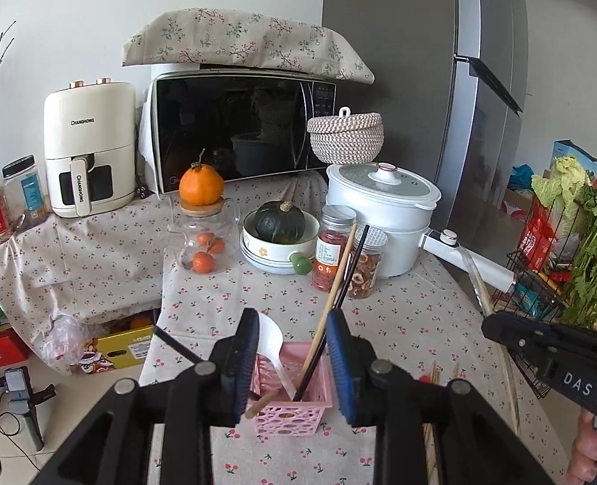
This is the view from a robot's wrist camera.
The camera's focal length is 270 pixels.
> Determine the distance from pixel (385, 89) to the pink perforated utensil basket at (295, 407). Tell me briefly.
The Euclidean distance from pixel (385, 89) to the pink perforated utensil basket at (295, 407) measures 81.6 cm.
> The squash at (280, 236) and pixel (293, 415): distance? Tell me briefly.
The actual distance between the squash at (280, 236) and pixel (293, 415) is close to 32.3 cm.
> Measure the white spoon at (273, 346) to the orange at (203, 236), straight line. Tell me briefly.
The distance from the white spoon at (273, 346) to the orange at (203, 236) is 30.1 cm.
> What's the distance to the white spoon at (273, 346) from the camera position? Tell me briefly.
In camera coordinates, the white spoon at (273, 346) has a depth of 25.3 cm.
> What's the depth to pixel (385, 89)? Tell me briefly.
The distance between the lens and pixel (385, 89) is 68.8 cm.
